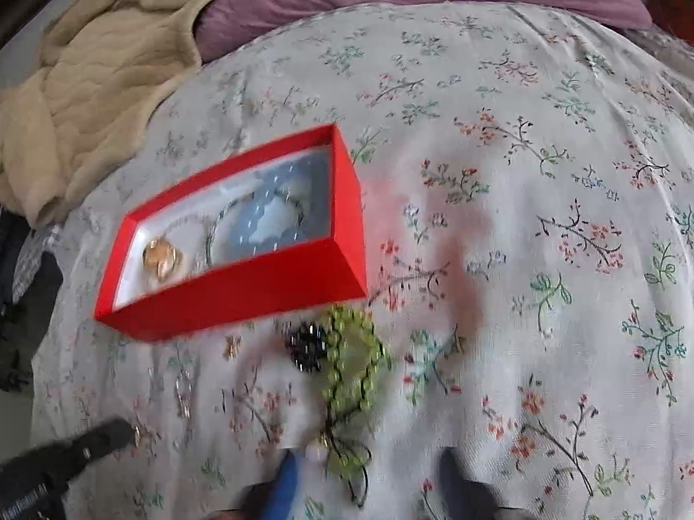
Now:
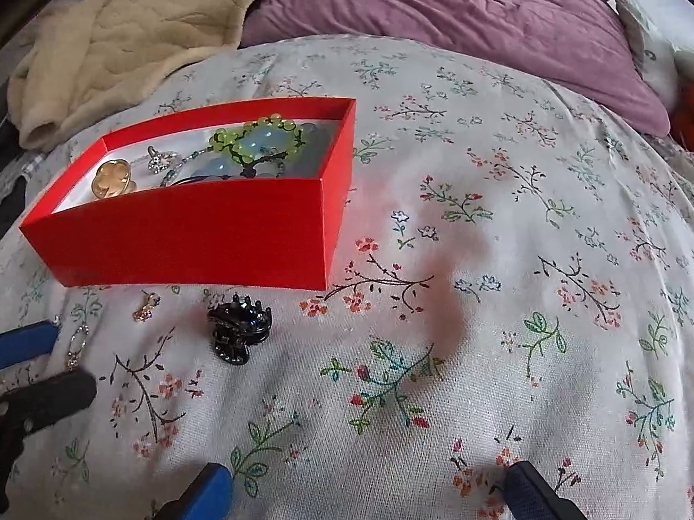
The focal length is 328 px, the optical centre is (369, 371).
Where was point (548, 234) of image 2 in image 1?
[545, 189]
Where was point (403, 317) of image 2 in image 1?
[431, 306]
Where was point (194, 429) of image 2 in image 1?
[296, 427]
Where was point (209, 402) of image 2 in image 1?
[302, 405]
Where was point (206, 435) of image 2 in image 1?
[305, 429]
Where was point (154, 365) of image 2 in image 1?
[255, 388]
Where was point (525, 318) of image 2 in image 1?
[530, 282]
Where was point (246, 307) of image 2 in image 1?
[312, 331]
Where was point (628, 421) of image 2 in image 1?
[636, 355]
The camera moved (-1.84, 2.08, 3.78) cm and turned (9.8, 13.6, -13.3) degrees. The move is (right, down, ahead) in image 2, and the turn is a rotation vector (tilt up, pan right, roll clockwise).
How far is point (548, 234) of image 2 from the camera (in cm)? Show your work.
Match in image 1: (545, 189)
Lens distortion: too large to triangulate
Depth ≈ 15.9 cm
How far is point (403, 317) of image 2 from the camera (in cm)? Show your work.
Match in image 1: (431, 306)
Lens distortion: small
Without the rotation = (431, 306) rotated by (-9.8, -13.6, 13.3) degrees = (359, 370)
Parallax in y = 370 - 317 = 53 px
Pixels from centre = 370 - 371 = -1 px
Depth = (focal length * move down - pixels from centre * move ahead) / parallax = (328 * 2.08 - (-1) * 3.78) / 53 = (682.24 - (-3.78)) / 53 = 686.02 / 53 = 12.9 cm
